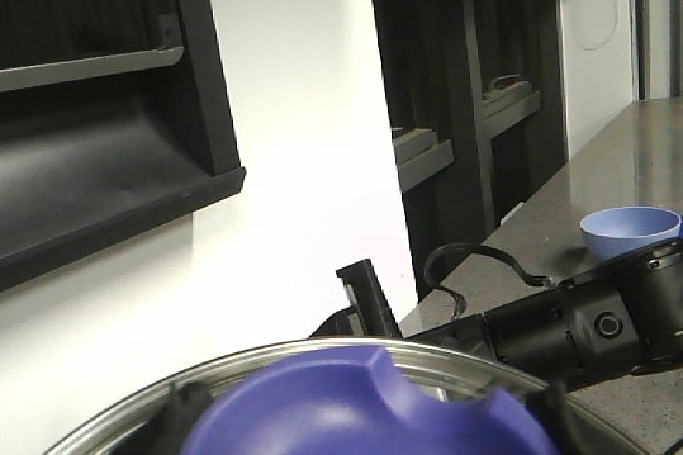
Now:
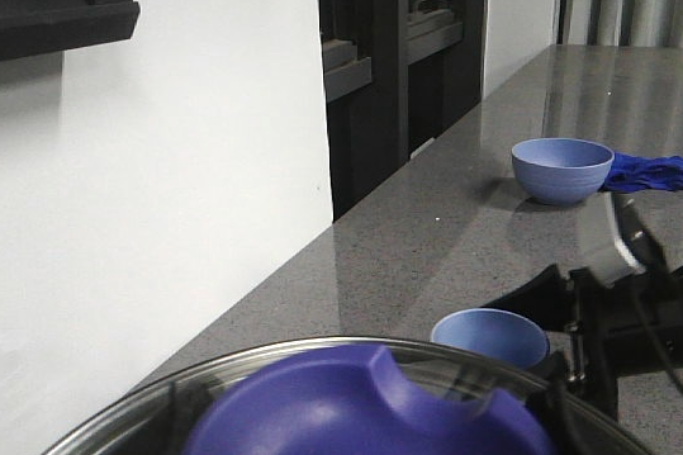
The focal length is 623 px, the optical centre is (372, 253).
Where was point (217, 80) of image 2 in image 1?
[308, 201]
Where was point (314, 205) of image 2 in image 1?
[399, 291]
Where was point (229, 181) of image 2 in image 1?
[323, 281]
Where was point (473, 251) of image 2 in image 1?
hidden
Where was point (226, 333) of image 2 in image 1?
hidden
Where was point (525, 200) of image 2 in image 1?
hidden
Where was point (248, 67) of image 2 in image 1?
[333, 186]
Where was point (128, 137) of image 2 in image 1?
[242, 259]
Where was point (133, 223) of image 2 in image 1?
[248, 325]
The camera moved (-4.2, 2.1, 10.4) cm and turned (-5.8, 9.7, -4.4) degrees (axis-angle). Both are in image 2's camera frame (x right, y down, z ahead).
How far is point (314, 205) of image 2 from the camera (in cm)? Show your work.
In image 1: (399, 291)
Lens distortion: small
Without the rotation = (399, 291) rotated by (5.8, -9.7, 4.4) degrees = (293, 226)
Parallax in x = 293 − 314 = -21 px
Pixels from centre = 293 − 372 = -79 px
Depth = (focal length × move right − pixels from centre × move ahead) / parallax = (623 × (-4.2) − (-79) × 10.4) / (-21) = (-2616.6 − (-821.6)) / (-21) = -1795 / (-21) = 85.5 cm
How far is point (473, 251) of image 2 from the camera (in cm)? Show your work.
In image 1: hidden, so can't triangulate
Depth ≈ 81.0 cm
